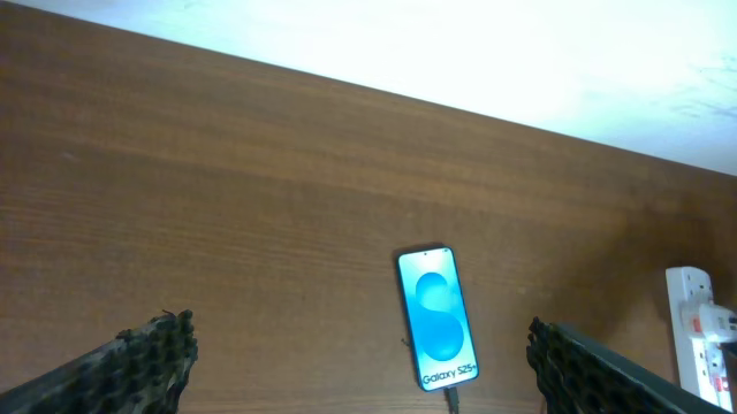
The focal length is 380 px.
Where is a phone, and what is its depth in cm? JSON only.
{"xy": [446, 363], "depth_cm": 43.3}
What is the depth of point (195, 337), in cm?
37.6
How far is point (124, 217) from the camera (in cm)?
38.6
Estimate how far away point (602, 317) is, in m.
0.523
